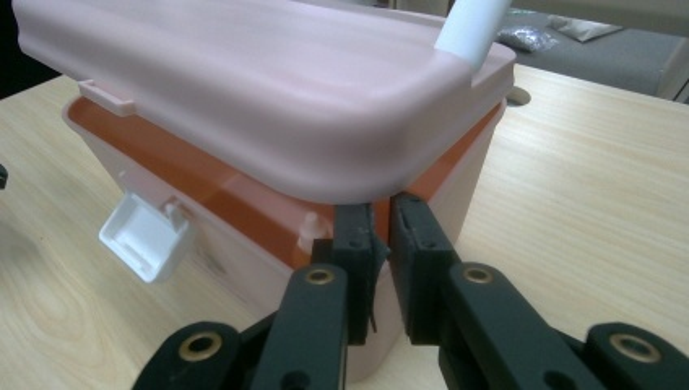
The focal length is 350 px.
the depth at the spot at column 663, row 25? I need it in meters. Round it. ~1.17 m
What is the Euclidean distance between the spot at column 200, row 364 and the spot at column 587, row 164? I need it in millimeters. ~379 mm
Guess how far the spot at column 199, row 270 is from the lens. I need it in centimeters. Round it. ~27 cm
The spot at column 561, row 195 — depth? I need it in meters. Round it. ~0.31 m
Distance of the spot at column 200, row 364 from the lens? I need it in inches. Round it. ~2 in
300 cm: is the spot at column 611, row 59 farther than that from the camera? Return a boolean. false
